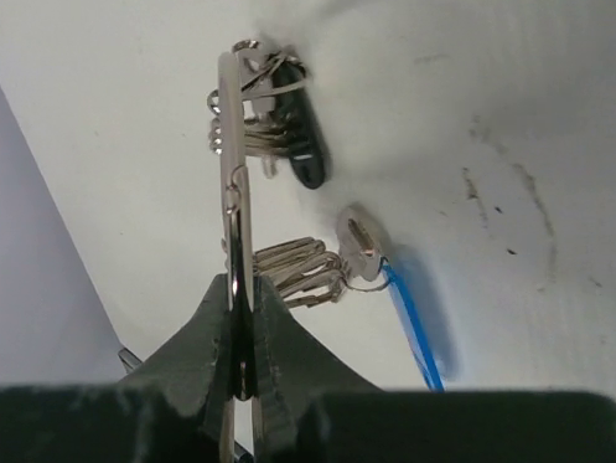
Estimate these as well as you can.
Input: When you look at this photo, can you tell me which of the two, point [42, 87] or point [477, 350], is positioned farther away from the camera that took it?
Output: That's point [42, 87].
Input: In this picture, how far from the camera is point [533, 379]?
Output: Somewhere near 0.159 m.
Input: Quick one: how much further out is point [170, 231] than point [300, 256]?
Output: Roughly 0.161 m.
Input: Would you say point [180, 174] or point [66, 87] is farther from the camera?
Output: Looks like point [66, 87].
